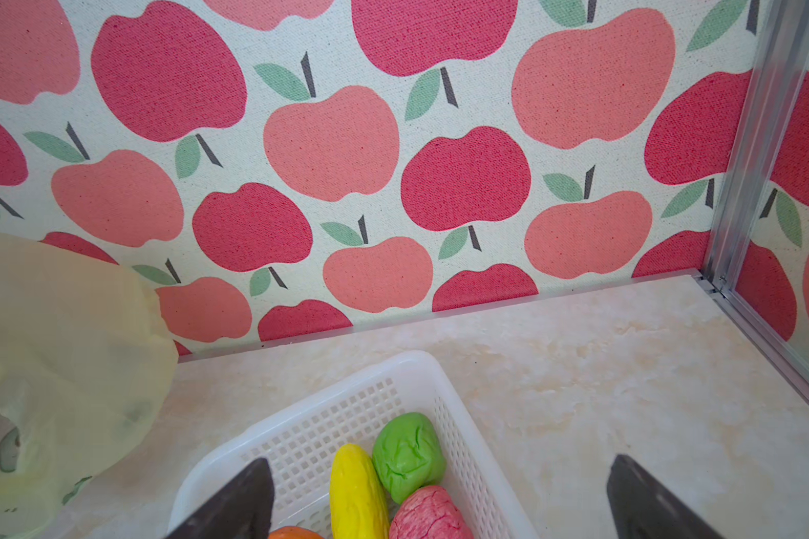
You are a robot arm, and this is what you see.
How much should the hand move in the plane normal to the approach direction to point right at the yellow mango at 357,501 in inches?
2.8 in left and 8.9 in down to line up with the yellow mango at 357,501.
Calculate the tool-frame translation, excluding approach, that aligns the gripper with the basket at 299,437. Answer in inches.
The in-plane displacement from the gripper axis to the basket at 299,437 amounts to 5.7 in left and 8.5 in down.
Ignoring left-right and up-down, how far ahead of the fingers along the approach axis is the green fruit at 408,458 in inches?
That'd be 6.2 in.
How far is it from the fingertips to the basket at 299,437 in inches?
I estimate 12.7 in.
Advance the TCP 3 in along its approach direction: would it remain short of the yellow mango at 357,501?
Yes
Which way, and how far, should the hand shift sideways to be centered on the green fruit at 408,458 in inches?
Just about 1.0 in left.
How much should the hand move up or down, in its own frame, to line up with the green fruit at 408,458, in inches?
For the arm to point straight at the green fruit at 408,458, its up/down shift in the tool frame is 8.0 in down.
